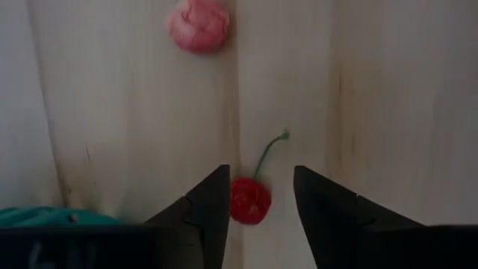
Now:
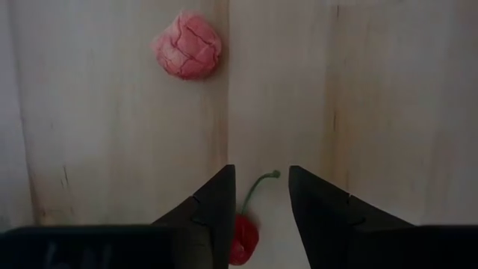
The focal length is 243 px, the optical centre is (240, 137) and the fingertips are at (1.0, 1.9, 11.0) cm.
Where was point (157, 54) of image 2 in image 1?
[169, 30]
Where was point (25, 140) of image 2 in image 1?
[48, 123]
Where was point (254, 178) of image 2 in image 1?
[267, 142]
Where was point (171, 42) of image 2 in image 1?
[182, 17]
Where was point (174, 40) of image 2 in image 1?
[185, 14]
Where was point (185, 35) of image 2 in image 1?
[195, 9]
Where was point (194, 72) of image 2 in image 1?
[204, 43]
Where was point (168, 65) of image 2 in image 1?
[180, 39]
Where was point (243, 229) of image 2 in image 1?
[257, 191]
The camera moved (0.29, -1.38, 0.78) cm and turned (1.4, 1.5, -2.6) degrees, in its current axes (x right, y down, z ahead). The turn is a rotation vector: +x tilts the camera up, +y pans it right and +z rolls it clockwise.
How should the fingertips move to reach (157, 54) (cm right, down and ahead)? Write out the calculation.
Same point in image 1: (169, 30)
Lens distortion: small
Corrected for the turn = (169, 30) rotated by (-1.4, -1.5, 2.6) degrees = (168, 33)
Disparity in y = 33 - 54 = -21 px
Pixels from centre = 33 - 137 = -104 px
Depth = (focal length * move down - pixels from centre * move ahead) / disparity = (243 * (-1.38) - (-104) * 0.78) / (-21) = (-335.34 - (-81.12)) / (-21) = -254.22 / (-21) = 12.1 cm
Right of the camera = (x - centre x) * depth / focal length = (157 - 240) * 12.1 / 243 = -4.1 cm
Down from the camera = (y - centre y) * depth / focal length = (54 - 137) * 12.1 / 243 = -4.1 cm
Offset = (right, down, depth) - fingertips = (-4.1, -4.1, 12.1) - (1.0, 1.9, 11.0) = (-5.1, -6.0, 1.1) cm
Between the fingers? no
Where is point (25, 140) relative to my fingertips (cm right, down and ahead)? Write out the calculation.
Same point in image 1: (48, 123)
Lens distortion: small
Corrected for the turn = (48, 123) rotated by (-1.4, -1.5, 2.6) degrees = (38, 120)
Disparity in y = 120 - 140 = -20 px
Pixels from centre = 120 - 137 = -17 px
Depth = (focal length * move down - pixels from centre * move ahead) / disparity = (243 * (-1.38) - (-17) * 0.78) / (-20) = (-335.34 - (-13.26)) / (-20) = -322.08 / (-20) = 16.1 cm
Right of the camera: about -14.5 cm
Down from the camera: about 0.2 cm
Offset = (right, down, depth) - fingertips = (-14.5, 0.2, 16.1) - (1.0, 1.9, 11.0) = (-15.5, -1.7, 5.1) cm
Between the fingers? no
